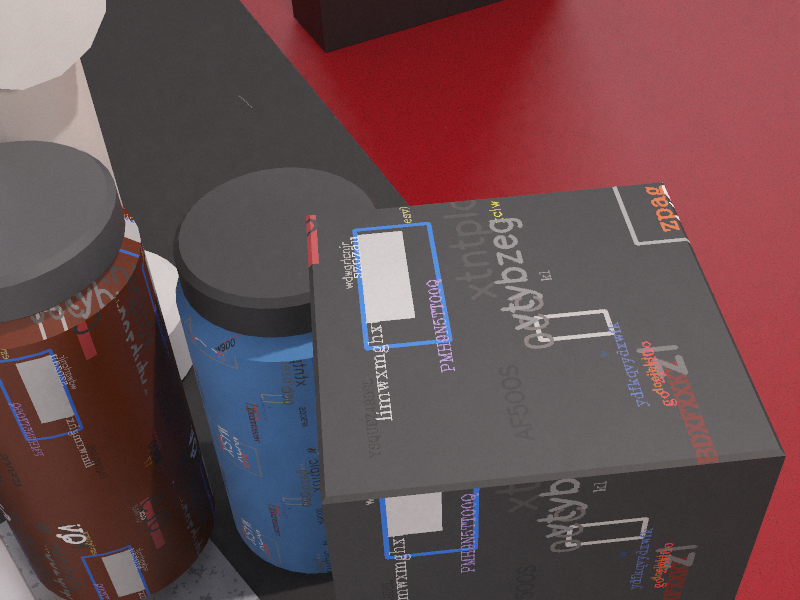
- Measure the point at (783,358) to the point at (714,416), straight line. Answer in centimeters.
- Best guess: 122 cm.
- Tell me the distance from the camera to the point at (783,358). Answer in centimeters.
- It's 130 cm away.
- I want to know how far the point at (78,412) is from the camera. Answer in centimeters.
- It's about 29 cm away.
- Judging from the image, how far is the point at (65,519) from the point at (720,430) in centimeters?
- About 22 cm apart.
- how far apart the point at (78,412) and the point at (728,317)
Answer in centimeters.
- Approximately 119 cm.
